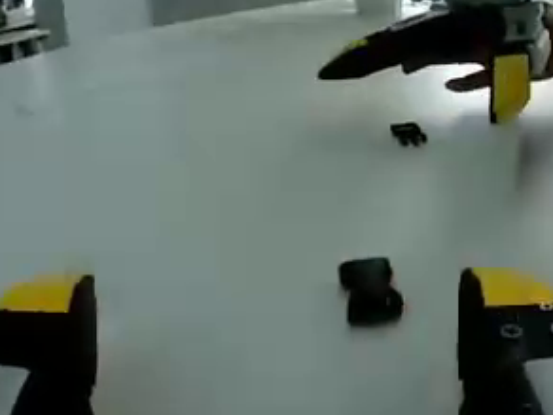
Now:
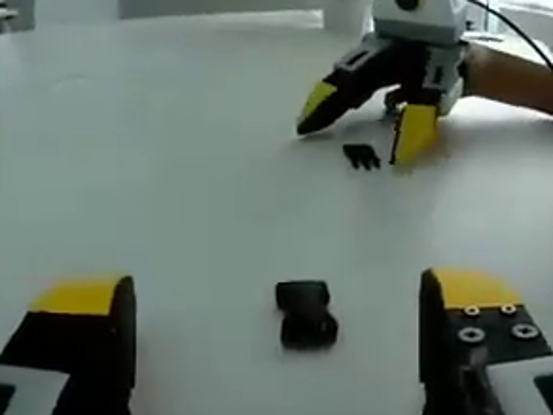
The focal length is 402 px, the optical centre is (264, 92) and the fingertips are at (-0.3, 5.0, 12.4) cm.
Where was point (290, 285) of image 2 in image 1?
[353, 264]
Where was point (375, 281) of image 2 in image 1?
[438, 255]
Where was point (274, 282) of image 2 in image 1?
[337, 263]
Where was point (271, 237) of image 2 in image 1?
[321, 223]
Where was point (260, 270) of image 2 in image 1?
[312, 254]
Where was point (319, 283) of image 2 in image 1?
[381, 260]
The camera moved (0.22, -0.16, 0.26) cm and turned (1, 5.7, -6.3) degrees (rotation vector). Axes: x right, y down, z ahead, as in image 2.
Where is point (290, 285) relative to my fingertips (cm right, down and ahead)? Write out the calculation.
Match in image 1: (353, 264)
Lens distortion: too large to triangulate
Depth by eye: about 13.3 cm
Right of the camera: about 1.0 cm
Down from the camera: about 6.9 cm
Offset = (right, down, depth) - fingertips = (1.0, 6.9, 13.3) - (-0.3, 5.0, 12.4) = (1.3, 1.9, 0.9) cm
Would closing now pinch that exact spot? no
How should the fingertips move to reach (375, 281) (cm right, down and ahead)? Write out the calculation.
Match in image 1: (438, 255)
Lens distortion: too large to triangulate
Depth by eye: about 14.3 cm
Right of the camera: about 4.4 cm
Down from the camera: about 7.5 cm
Offset = (right, down, depth) - fingertips = (4.4, 7.5, 14.3) - (-0.3, 5.0, 12.4) = (4.7, 2.5, 1.9) cm
Would closing now pinch that exact spot? no
